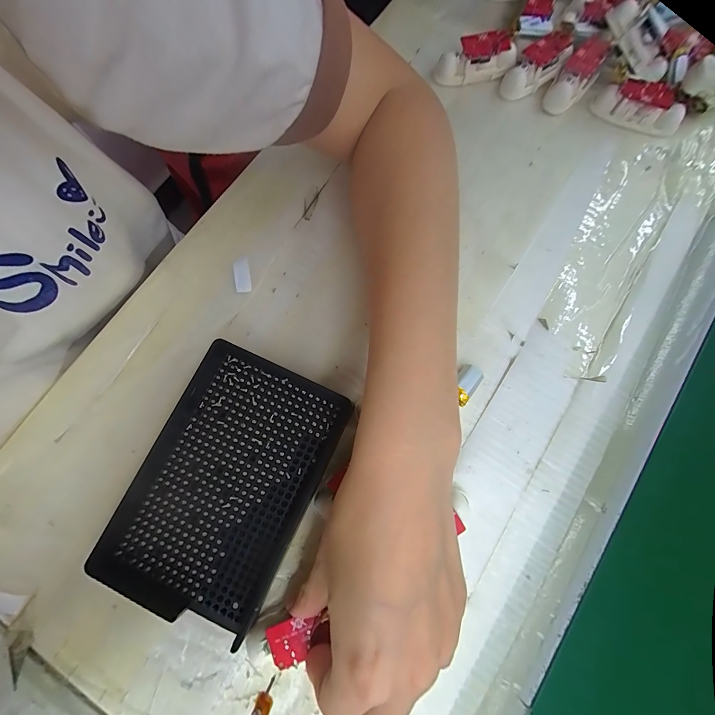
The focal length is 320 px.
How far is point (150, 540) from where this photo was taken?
0.587 ft

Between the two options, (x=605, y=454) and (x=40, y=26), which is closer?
(x=40, y=26)

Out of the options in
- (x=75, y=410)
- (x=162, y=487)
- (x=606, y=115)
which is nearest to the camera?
(x=162, y=487)

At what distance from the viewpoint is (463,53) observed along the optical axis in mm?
246

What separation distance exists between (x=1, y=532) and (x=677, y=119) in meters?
0.518

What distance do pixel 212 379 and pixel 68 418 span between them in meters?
0.099

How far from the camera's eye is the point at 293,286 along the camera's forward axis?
225 mm

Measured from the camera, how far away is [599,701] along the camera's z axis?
0.340 m

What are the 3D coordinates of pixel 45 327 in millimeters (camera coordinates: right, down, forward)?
(-195, -19, 201)

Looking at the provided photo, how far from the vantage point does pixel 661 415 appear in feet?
0.666

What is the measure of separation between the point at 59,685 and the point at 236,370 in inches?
7.67

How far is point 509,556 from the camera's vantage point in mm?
189

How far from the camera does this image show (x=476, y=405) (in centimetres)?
20.5

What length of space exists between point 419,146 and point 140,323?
0.696ft

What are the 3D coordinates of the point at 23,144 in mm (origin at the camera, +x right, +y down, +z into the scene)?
(-142, -91, 137)

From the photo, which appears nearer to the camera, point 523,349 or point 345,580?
point 345,580

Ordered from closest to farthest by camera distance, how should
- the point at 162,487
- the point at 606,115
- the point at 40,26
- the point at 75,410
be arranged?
the point at 40,26 → the point at 162,487 → the point at 75,410 → the point at 606,115

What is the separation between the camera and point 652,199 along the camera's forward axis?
230 mm

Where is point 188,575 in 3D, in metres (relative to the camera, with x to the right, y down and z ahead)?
(-0.092, 0.119, 0.175)

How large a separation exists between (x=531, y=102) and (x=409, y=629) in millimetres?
342

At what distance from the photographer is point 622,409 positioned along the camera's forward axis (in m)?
0.203

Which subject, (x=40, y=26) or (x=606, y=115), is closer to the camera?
(x=40, y=26)

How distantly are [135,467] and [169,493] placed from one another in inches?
1.42
